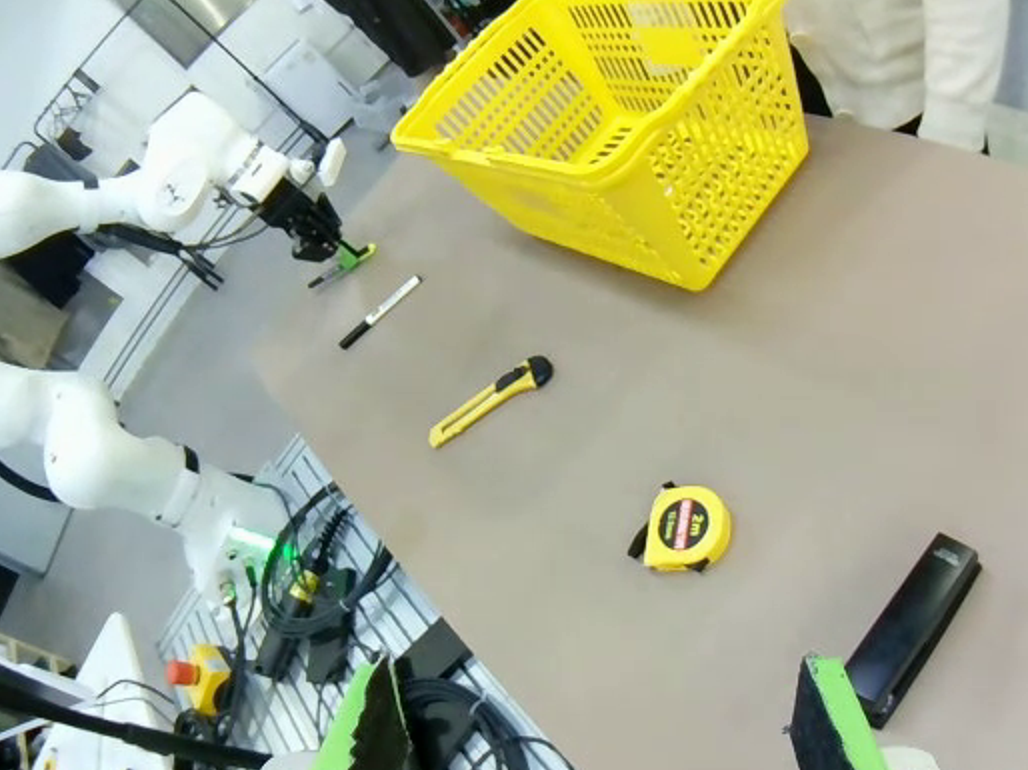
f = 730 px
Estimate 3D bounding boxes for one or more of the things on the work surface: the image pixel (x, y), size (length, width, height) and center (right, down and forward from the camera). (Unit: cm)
yellow tape measure: [689, 529]; [6.9, 6.5, 2.3]; [12.0, 10.4, 49.5] cm

